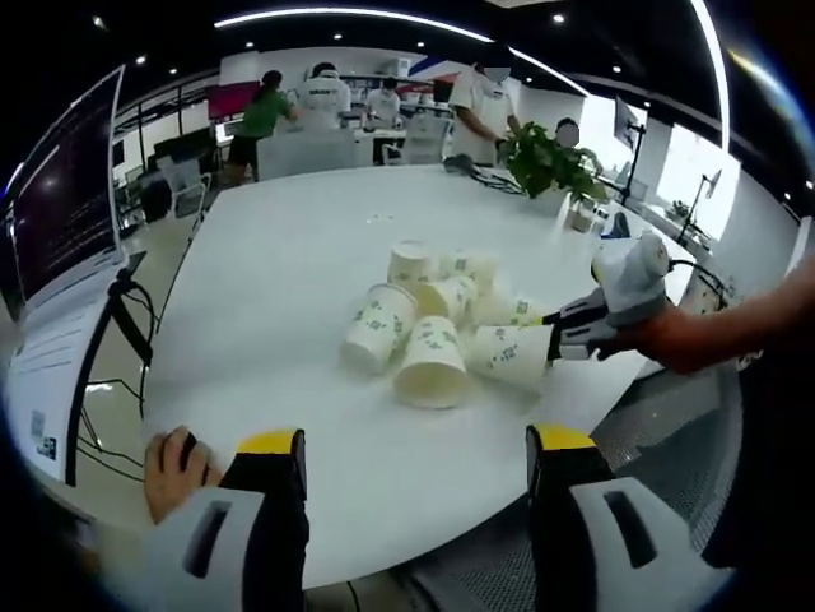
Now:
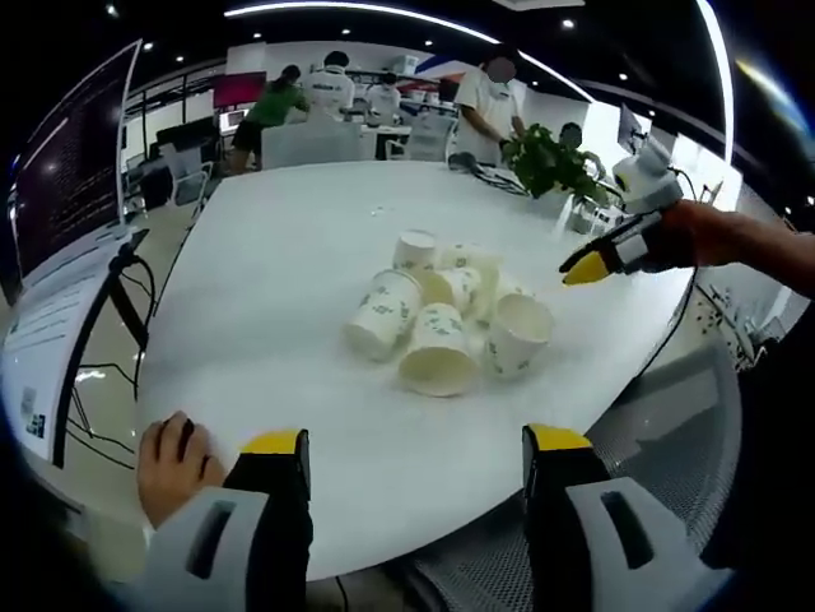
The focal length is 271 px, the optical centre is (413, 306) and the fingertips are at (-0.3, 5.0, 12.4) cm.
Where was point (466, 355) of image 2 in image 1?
[459, 368]
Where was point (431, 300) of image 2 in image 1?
[424, 313]
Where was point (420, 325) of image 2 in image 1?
[414, 339]
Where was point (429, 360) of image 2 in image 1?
[423, 374]
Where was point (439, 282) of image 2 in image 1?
[433, 294]
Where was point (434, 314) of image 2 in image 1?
[428, 327]
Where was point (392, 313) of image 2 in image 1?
[386, 327]
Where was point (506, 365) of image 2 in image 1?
[503, 373]
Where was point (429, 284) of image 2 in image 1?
[423, 297]
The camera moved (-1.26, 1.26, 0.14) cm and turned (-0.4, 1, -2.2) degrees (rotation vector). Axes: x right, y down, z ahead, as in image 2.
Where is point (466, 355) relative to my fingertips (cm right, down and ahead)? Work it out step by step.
Match in image 1: (459, 368)
Lens distortion: small
Without the rotation = (459, 368) rotated by (0.4, -1, 2.2) degrees = (452, 367)
Shift in x = 452 - 466 = -14 px
Pixels from centre = 452 - 413 = 39 px
Depth = (focal length * move right - pixels from centre * move ahead) / shift = (271 * (-1.26) - 39 * 0.14) / (-14) = (-341.46 - 5.46) / (-14) = -346.92 / (-14) = 24.8 cm
Right of the camera: about 4.9 cm
Down from the camera: about 4.6 cm
Offset = (right, down, depth) - fingertips = (4.9, 4.6, 24.8) - (-0.3, 5.0, 12.4) = (5.2, -0.4, 12.4) cm
Would the fingertips close on that exact spot? no
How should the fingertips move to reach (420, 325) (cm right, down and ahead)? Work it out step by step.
Match in image 1: (414, 339)
Lens distortion: small
Without the rotation = (414, 339) rotated by (0.4, -1, 2.2) degrees = (408, 337)
Shift in x = 408 - 420 = -12 px
Pixels from centre = 408 - 413 = -5 px
Depth = (focal length * move right - pixels from centre * move ahead) / shift = (271 * (-1.26) - (-5) * 0.14) / (-12) = (-341.46 - (-0.7)) / (-12) = -340.76 / (-12) = 28.4 cm
Right of the camera = (x - centre x) * depth / focal length = (420 - 413) * 28.4 / 271 = 0.7 cm
Down from the camera = (y - centre y) * depth / focal length = (325 - 306) * 28.4 / 271 = 2.0 cm
Offset = (right, down, depth) - fingertips = (0.7, 2.0, 28.4) - (-0.3, 5.0, 12.4) = (1.0, -3.0, 16.0) cm
Would the fingertips close on that exact spot? no
